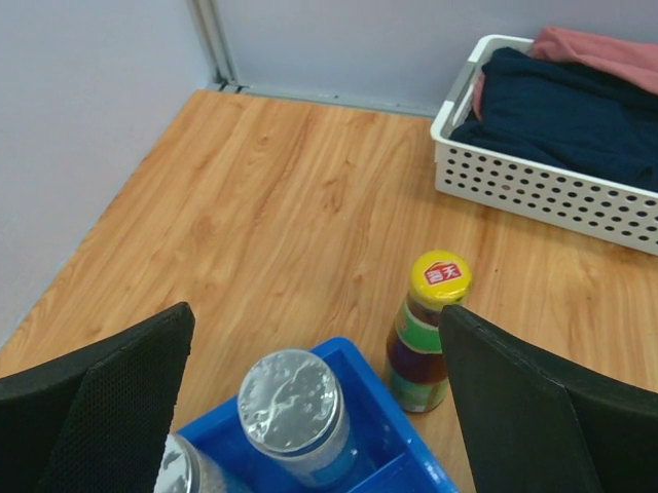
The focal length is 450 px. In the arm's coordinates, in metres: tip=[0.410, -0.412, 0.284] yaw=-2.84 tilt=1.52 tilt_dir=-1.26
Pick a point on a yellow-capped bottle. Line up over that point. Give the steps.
Yellow-capped bottle: at (414, 372)
Where the gripper would land: (350, 423)
Error right in the picture ~ 0.042 m
Error up in the picture ~ 0.040 m
Picture right, in the arm's axes = (cos(yaw), sin(yaw)) = (cos(-2.84), sin(-2.84)) = (-0.955, -0.297)
Picture up, in the arm's axes = (-sin(yaw), cos(yaw)) = (0.297, -0.955)
Move = error right * picture right + error up * picture up = 0.042 * (-0.955, -0.297) + 0.040 * (0.297, -0.955) = (-0.028, -0.051) m
Goal = tip + move = (0.410, -0.412) + (-0.028, -0.051) = (0.382, -0.463) m
Length of the move = sqrt((-0.028)**2 + (-0.051)**2) = 0.058 m
Lined up before the move (within 0.02 m)? 0.058 >= 0.02, so no
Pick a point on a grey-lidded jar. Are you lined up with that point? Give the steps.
Grey-lidded jar: at (293, 416)
Where the gripper would land: (350, 423)
Error right in the picture ~ -0.027 m
Error up in the picture ~ -0.004 m
Picture right, in the arm's axes = (cos(yaw), sin(yaw)) = (cos(-2.84), sin(-2.84)) = (-0.955, -0.297)
Picture up, in the arm's axes = (-sin(yaw), cos(yaw)) = (0.297, -0.955)
Move = error right * picture right + error up * picture up = -0.027 * (-0.955, -0.297) + (-0.004) * (0.297, -0.955) = (0.025, 0.012) m
Goal = tip + move = (0.410, -0.412) + (0.025, 0.012) = (0.435, -0.400) m
Length of the move = sqrt(0.025**2 + 0.012**2) = 0.028 m
Lined up (within 0.02 m)? 0.028 >= 0.02, so no
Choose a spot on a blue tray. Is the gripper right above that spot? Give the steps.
Blue tray: at (399, 467)
Where the gripper would land: (350, 423)
Error right in the picture ~ 0.027 m
Error up in the picture ~ -0.011 m
Picture right, in the arm's axes = (cos(yaw), sin(yaw)) = (cos(-2.84), sin(-2.84)) = (-0.955, -0.297)
Picture up, in the arm's axes = (-sin(yaw), cos(yaw)) = (0.297, -0.955)
Move = error right * picture right + error up * picture up = 0.027 * (-0.955, -0.297) + (-0.011) * (0.297, -0.955) = (-0.029, 0.002) m
Goal = tip + move = (0.410, -0.412) + (-0.029, 0.002) = (0.381, -0.410) m
Length of the move = sqrt((-0.029)**2 + 0.002**2) = 0.029 m
Lined up (within 0.02 m)? 0.029 >= 0.02, so no
